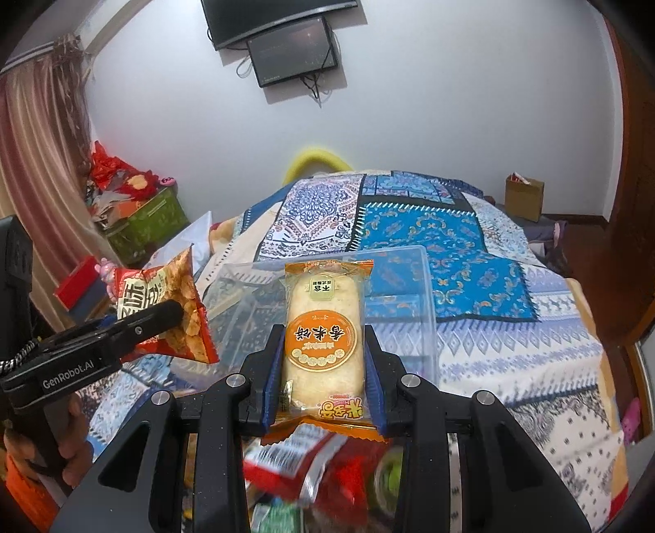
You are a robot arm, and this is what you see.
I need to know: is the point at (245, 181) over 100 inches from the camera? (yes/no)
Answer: No.
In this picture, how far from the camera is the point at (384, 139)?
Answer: Approx. 43.8 inches.
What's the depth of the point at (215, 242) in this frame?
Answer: Approx. 30.2 inches.
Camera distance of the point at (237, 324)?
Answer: Approx. 13.4 inches.
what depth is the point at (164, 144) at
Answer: Approx. 50.0 inches.
